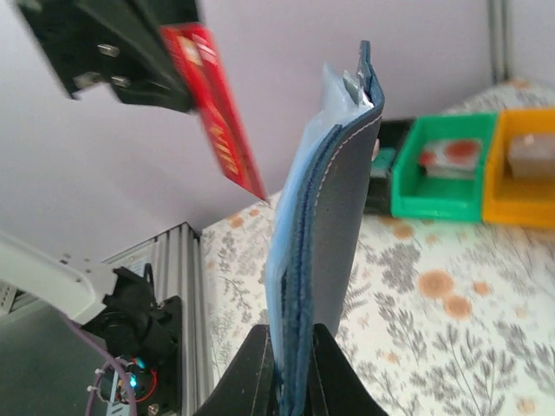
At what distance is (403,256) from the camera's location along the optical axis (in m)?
0.517

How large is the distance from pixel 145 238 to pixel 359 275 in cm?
49.6

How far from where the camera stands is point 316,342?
7.8 cm

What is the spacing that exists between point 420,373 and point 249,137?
0.505 metres

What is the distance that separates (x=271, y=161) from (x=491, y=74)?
489 millimetres

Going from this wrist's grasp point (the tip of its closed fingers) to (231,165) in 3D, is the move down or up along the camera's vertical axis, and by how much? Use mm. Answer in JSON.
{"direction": "up", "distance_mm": 57}

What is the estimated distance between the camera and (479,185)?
0.469m

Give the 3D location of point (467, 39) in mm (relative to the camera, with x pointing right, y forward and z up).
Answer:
(367, 705, 325)

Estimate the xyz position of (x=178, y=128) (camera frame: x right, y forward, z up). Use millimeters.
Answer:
(-183, 694, 146)

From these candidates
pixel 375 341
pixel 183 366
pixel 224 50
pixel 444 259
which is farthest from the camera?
pixel 224 50

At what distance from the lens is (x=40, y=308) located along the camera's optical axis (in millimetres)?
784

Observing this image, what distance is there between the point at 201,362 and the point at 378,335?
25.0 cm

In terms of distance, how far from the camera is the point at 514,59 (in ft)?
2.321

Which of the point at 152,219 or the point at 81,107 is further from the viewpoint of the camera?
the point at 152,219

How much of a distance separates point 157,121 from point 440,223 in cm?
50.8

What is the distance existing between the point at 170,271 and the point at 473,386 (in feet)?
1.721

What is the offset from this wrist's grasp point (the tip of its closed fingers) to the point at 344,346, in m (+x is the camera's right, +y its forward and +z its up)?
(0.079, 0.360, -0.136)

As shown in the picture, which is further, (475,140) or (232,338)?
(475,140)

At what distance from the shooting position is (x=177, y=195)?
77.1 centimetres

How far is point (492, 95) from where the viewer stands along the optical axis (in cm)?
70.8

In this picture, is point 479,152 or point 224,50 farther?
point 224,50

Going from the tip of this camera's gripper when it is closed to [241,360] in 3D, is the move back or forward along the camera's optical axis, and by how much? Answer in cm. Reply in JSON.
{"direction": "back", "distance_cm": 2.4}

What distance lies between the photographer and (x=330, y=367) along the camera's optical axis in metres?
0.067

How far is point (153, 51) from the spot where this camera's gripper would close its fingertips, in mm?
168

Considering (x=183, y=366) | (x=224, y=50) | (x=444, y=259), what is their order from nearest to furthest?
(x=444, y=259) < (x=183, y=366) < (x=224, y=50)

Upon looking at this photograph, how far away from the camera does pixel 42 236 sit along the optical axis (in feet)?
1.408

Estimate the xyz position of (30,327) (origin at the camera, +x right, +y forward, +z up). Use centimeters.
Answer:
(-49.3, 74.8, -23.9)
